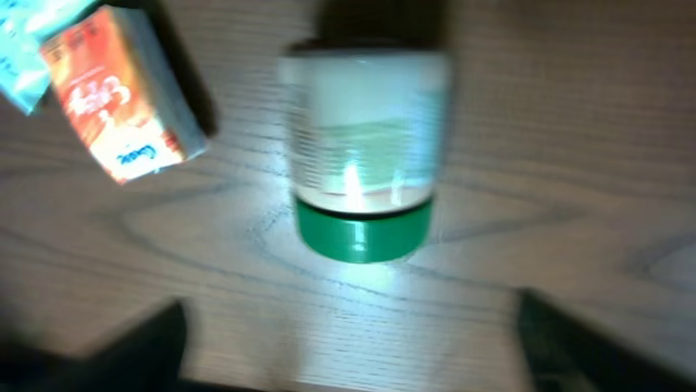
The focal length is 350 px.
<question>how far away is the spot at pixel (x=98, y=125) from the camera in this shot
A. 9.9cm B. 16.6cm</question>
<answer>B</answer>
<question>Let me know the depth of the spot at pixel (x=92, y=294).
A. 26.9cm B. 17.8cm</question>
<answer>A</answer>
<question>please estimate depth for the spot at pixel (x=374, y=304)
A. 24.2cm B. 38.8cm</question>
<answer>A</answer>
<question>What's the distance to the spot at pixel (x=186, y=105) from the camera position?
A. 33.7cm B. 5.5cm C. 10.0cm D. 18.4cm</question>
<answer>D</answer>
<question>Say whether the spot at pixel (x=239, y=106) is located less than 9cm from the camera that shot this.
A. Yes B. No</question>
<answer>B</answer>
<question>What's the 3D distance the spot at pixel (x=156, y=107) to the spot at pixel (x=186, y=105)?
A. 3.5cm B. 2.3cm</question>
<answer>B</answer>
